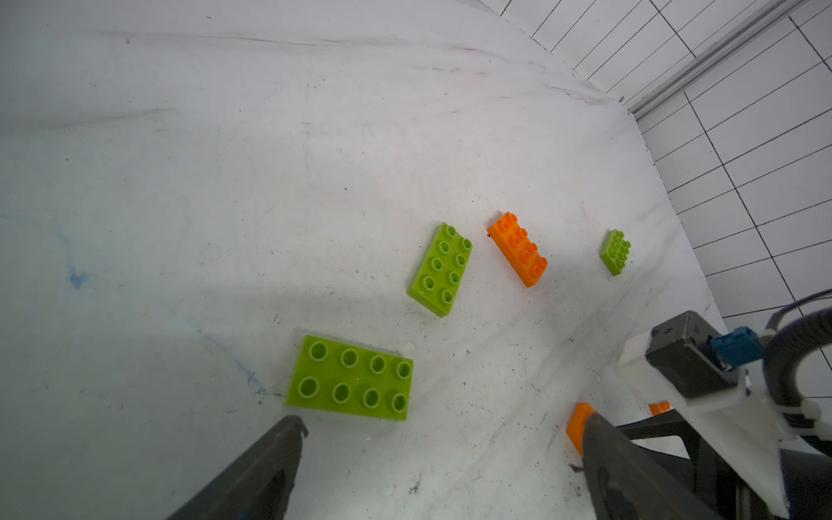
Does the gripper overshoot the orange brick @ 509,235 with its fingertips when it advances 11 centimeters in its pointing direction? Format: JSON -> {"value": false}
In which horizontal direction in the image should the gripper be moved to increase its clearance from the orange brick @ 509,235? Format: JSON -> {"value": "left"}
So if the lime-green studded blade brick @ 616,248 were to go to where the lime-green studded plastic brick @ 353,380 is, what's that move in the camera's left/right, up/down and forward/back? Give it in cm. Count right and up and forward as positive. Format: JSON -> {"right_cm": -27.7, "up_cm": -7.4, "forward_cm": -21.8}
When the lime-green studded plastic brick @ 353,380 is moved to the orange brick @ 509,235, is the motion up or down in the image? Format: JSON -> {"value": "up"}
